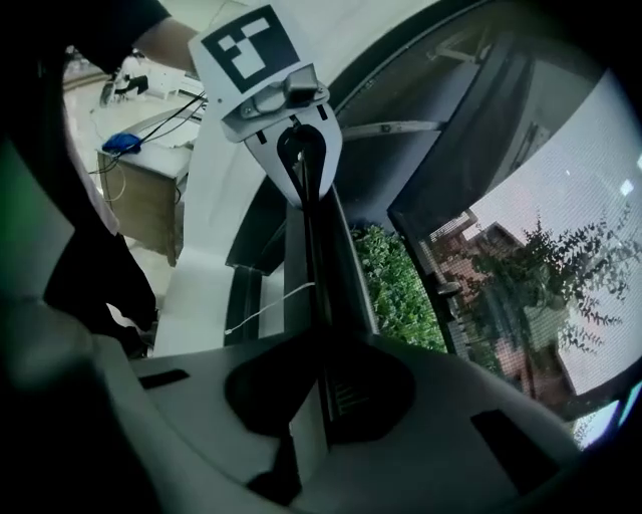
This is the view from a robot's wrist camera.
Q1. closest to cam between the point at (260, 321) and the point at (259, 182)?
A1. The point at (259, 182)

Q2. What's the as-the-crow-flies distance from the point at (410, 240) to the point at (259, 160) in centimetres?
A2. 44.5 cm

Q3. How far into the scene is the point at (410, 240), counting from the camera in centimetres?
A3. 42.2 cm

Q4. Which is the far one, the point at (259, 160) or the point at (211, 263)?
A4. The point at (211, 263)

